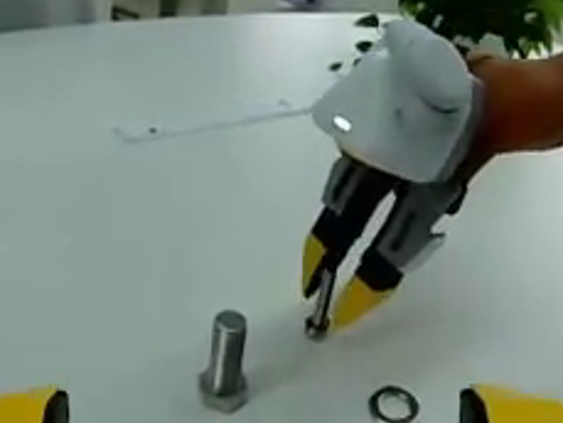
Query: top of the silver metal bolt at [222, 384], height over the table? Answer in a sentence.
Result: Its top is 0.067 meters up.
